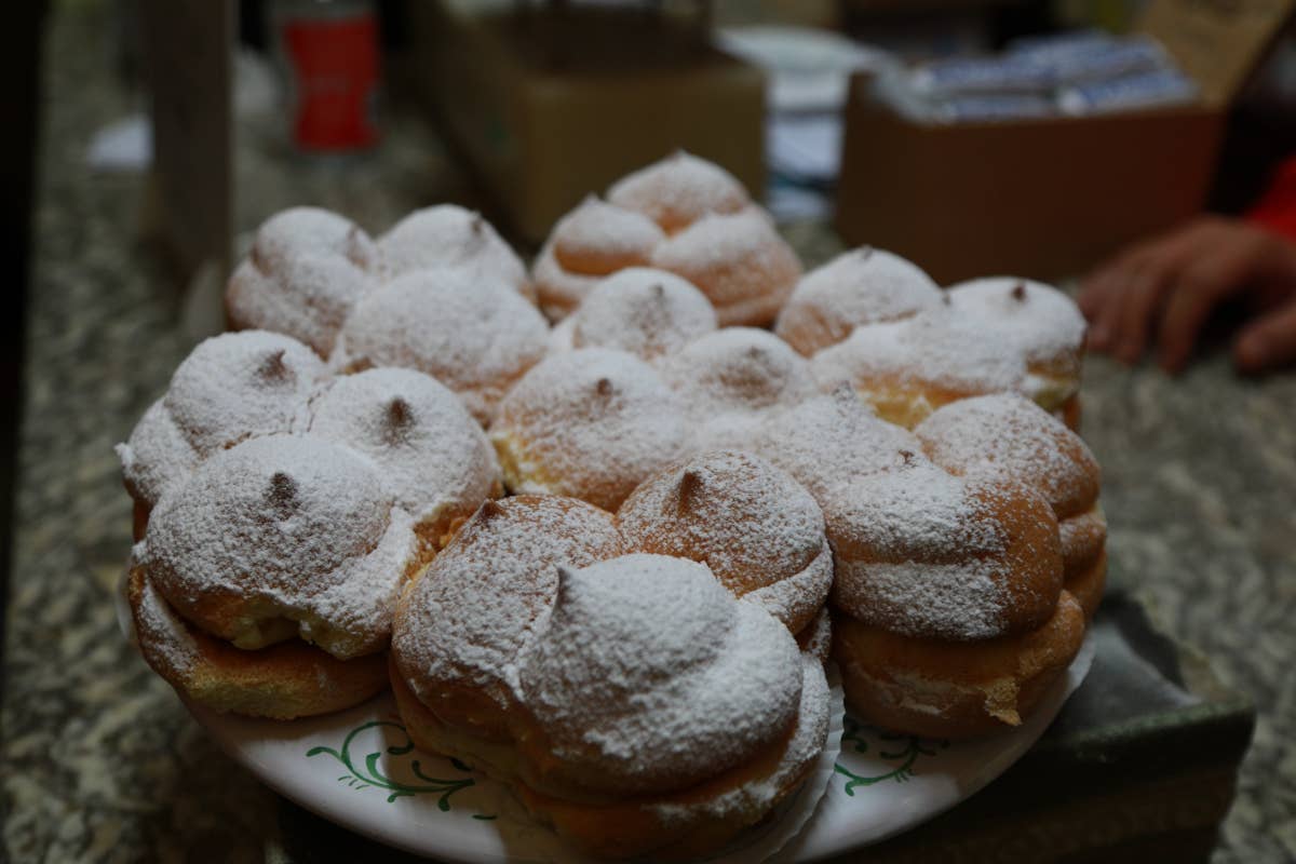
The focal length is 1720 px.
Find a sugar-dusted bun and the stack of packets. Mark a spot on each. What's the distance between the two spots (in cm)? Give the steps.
Sugar-dusted bun: pixel (272, 576), depth ≈ 46.6 cm
Stack of packets: pixel (1041, 79), depth ≈ 90.8 cm
Difference in the image plane ≈ 38.2 cm
Depth difference = 90.8 - 46.6 = 44.2 cm
Total distance = sqrt(difference in the image plane^2 + depth difference^2) = sqrt(38.2^2 + 44.2^2) = 58.4 cm
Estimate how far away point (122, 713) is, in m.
0.61
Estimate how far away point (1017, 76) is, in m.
0.91
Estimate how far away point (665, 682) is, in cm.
43.3
